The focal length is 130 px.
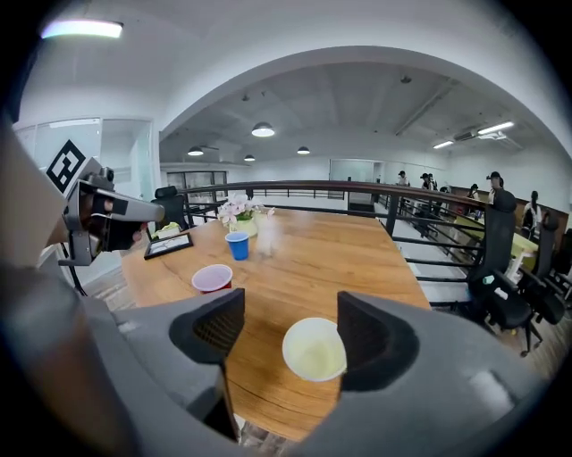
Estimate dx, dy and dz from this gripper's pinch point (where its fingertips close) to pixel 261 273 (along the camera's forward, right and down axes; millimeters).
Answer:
(245, -65, 77)

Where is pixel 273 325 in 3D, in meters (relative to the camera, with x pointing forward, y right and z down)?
(0.209, -0.025, 0.178)

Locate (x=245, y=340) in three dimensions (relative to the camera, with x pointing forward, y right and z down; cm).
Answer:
(17.8, -7.0, 18.9)

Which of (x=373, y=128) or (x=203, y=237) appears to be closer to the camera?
(x=203, y=237)

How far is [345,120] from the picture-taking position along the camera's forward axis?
385.1cm

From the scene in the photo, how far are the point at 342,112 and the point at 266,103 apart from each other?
94.44 inches

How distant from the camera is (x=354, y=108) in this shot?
3.096 m

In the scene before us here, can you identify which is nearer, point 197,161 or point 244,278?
point 244,278

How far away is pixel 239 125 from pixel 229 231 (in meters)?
5.045

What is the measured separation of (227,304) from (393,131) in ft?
20.799

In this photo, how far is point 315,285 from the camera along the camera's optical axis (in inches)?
12.08

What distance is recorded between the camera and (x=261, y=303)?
0.845ft

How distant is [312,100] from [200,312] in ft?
15.366

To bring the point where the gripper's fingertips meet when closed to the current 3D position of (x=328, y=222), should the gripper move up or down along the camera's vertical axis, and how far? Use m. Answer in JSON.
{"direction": "up", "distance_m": 0.070}

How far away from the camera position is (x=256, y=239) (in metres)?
0.553

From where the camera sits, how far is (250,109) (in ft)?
10.277

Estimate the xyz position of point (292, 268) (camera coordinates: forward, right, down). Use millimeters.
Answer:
(371, 13, 120)

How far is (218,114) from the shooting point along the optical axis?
308.6 cm

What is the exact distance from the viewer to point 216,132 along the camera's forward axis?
13.567ft

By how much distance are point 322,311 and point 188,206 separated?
89.32 inches

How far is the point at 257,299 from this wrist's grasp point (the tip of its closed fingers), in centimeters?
20.0

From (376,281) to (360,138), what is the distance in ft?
19.149

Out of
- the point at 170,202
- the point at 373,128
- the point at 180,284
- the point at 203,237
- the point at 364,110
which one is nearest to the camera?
the point at 180,284

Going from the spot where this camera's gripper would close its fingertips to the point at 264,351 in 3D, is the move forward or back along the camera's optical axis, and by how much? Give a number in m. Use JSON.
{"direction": "forward", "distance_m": 0.057}

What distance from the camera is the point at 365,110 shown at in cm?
306.0

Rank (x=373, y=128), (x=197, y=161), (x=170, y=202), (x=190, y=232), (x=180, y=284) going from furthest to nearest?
1. (x=197, y=161)
2. (x=373, y=128)
3. (x=170, y=202)
4. (x=190, y=232)
5. (x=180, y=284)

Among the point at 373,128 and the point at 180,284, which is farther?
the point at 373,128
